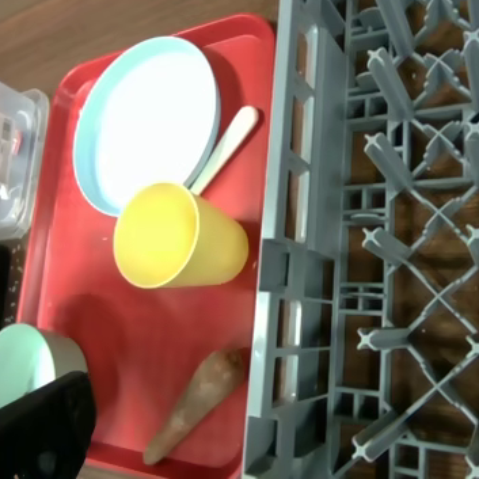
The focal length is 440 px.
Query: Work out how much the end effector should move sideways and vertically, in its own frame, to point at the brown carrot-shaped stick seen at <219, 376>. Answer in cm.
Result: Left: 6.3 cm, down: 15.8 cm
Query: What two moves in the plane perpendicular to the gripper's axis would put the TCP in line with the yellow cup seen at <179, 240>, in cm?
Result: Left: 9.9 cm, down: 7.8 cm
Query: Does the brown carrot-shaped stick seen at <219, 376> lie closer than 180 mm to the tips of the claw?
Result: No
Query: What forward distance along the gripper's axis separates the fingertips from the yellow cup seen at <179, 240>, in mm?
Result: 240 mm
